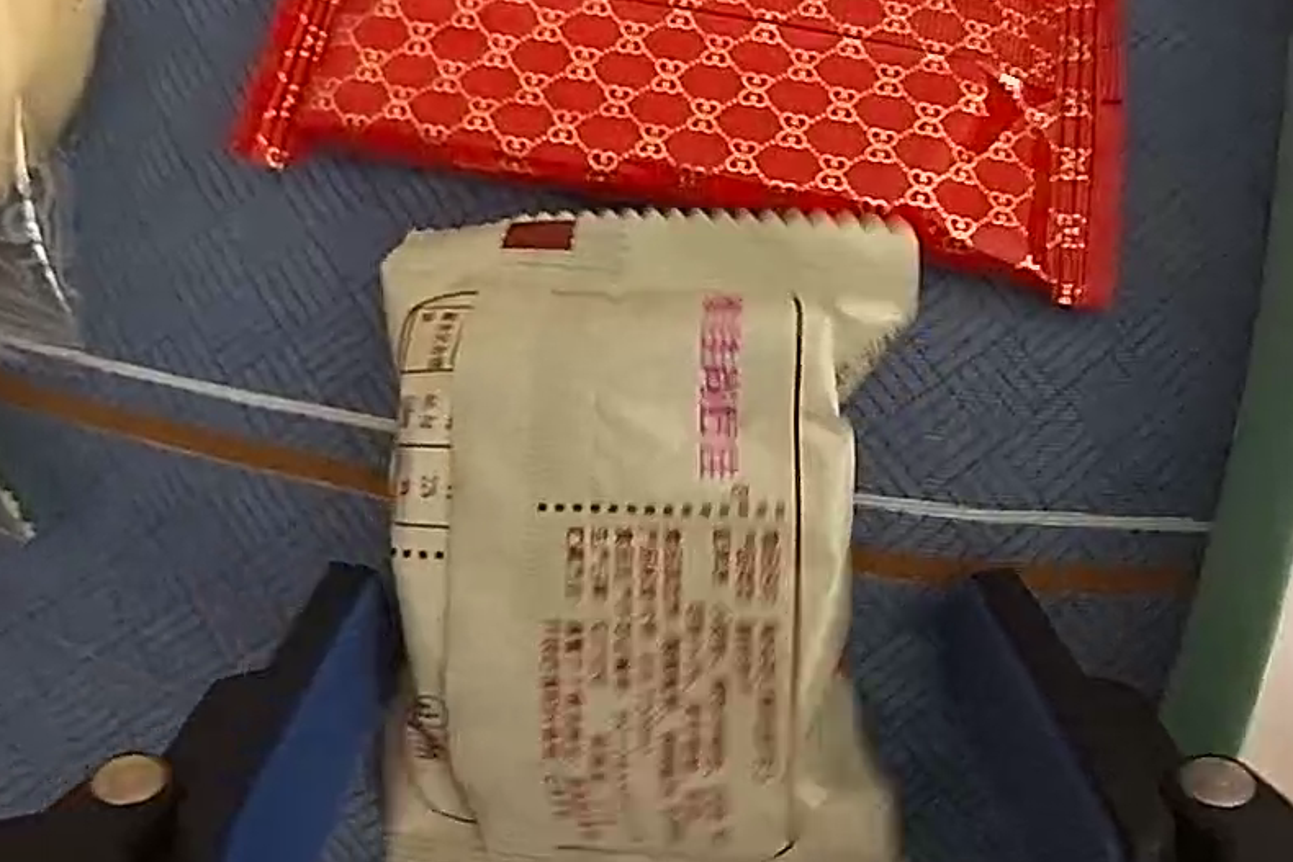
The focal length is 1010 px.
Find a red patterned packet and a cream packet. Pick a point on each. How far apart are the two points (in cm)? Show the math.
Red patterned packet: at (575, 13), depth ~ 12.7 cm
Cream packet: at (621, 530), depth ~ 10.4 cm
Offset across the image ~ 6.2 cm
Depth offset = 12.7 - 10.4 = 2.3 cm
Straight-line distance = sqrt(offset across the image**2 + depth offset**2) = sqrt(6.2**2 + 2.3**2) = 6.6 cm
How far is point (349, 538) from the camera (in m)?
0.122
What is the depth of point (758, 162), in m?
0.121
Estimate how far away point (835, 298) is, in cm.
11.2
